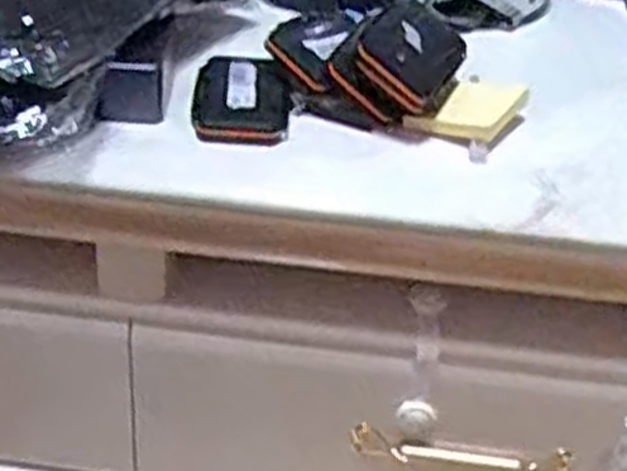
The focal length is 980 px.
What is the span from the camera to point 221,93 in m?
0.819

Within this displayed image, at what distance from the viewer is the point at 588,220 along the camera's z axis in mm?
757

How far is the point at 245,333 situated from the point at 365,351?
106 mm

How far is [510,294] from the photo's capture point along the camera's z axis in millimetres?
813

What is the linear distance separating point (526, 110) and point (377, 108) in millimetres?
130

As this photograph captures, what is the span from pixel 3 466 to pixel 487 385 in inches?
19.70

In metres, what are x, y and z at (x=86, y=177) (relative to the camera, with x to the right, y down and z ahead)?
(-0.177, -0.044, 0.755)

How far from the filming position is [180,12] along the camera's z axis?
0.871m

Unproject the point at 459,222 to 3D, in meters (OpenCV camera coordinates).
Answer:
(0.108, -0.008, 0.757)

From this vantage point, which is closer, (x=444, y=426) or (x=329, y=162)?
(x=329, y=162)

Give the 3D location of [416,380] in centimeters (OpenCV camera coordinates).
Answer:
(8.8, 12.7, 86.1)

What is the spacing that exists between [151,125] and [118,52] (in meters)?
0.064

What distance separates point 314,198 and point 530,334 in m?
0.224

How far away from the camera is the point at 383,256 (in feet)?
2.587

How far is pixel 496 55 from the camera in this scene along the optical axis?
964mm

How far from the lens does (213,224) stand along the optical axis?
0.779 m

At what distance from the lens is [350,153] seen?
80.5 cm

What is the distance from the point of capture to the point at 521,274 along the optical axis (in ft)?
2.608
